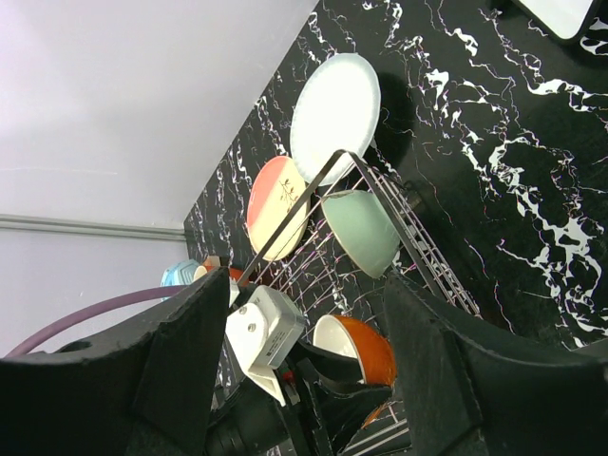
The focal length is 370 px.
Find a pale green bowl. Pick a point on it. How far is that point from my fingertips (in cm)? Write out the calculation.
Where the fingertips would meet: at (303, 280), depth: about 14.9 cm
Pale green bowl: at (362, 227), depth: about 40.8 cm
Forward = object depth - fingertip depth = 40.8 - 14.9 = 25.9 cm
Right of the fingertips: about 6.2 cm
Down from the fingertips: about -2.4 cm
Straight-line distance = sqrt(forward^2 + right^2 + down^2) = sqrt(25.9^2 + 6.2^2 + (-2.4)^2) = 26.7 cm
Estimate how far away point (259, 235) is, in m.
0.786
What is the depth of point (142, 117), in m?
0.809
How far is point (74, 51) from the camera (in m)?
0.650
